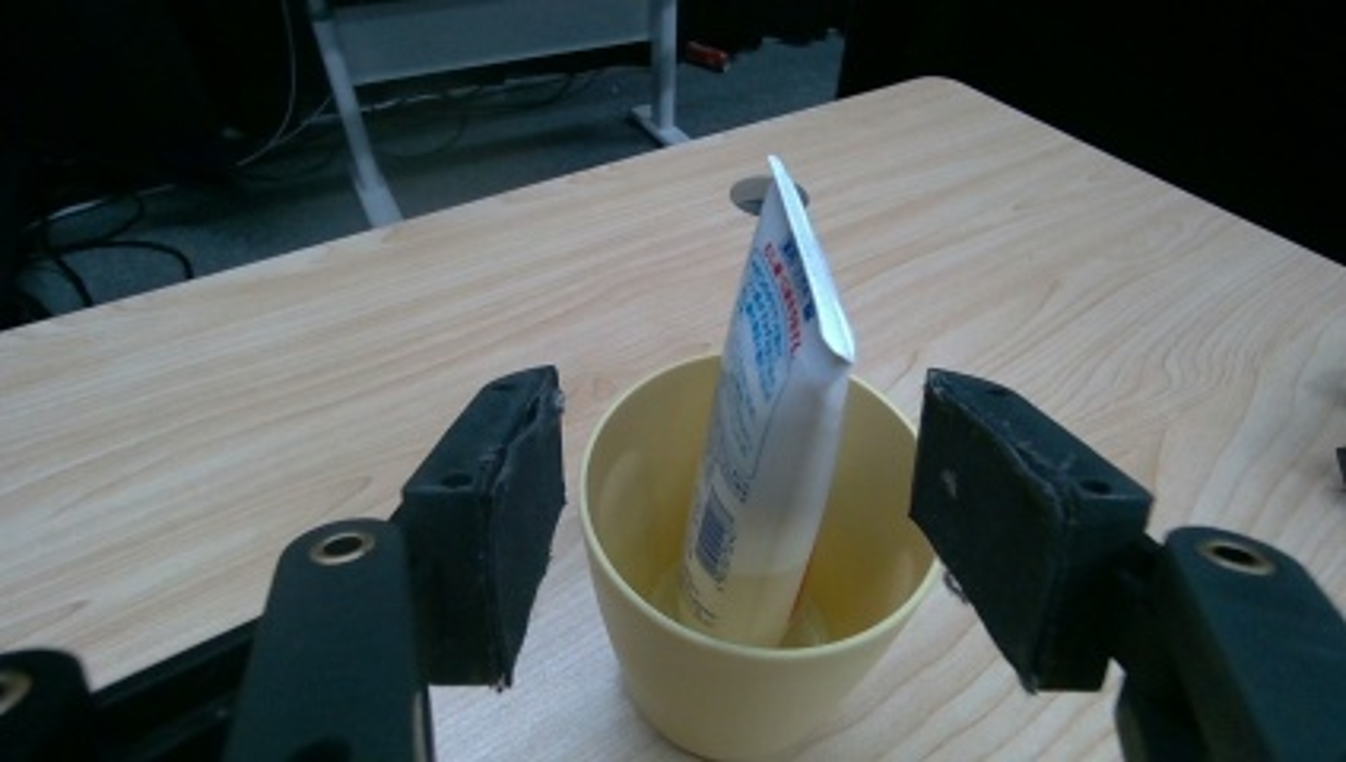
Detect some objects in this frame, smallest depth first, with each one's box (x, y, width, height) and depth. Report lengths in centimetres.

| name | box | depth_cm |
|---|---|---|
| white tube | [679, 156, 175, 489] | 14.5 |
| yellow plastic cup | [581, 356, 355, 403] | 19.9 |
| red object | [686, 41, 44, 32] | 208.2 |

